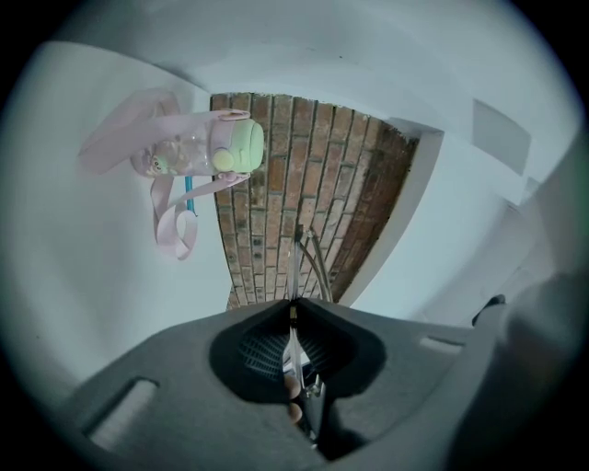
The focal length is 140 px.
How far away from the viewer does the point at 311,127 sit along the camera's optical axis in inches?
13.61

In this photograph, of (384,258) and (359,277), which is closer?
(384,258)

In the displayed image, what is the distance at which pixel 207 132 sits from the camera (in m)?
0.12

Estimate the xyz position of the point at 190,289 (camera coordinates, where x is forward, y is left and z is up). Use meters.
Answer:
(0.299, 0.270, -0.143)

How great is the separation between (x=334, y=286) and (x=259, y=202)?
708 millimetres

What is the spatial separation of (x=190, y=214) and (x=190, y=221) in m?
0.02

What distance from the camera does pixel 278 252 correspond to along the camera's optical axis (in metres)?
0.61

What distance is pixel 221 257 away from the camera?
532 millimetres

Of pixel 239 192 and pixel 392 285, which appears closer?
pixel 239 192

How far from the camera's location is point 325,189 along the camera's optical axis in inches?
18.22

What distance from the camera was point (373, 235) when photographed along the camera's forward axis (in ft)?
2.04

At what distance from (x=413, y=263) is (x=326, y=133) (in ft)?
2.24

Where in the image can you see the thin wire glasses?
[295,261]

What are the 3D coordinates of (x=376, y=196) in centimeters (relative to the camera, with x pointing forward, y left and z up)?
(50.1, -33.3, 15.3)

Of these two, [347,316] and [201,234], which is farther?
[201,234]

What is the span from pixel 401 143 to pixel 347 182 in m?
0.27

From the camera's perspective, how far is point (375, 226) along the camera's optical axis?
59.0 cm

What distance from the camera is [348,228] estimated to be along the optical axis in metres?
0.58
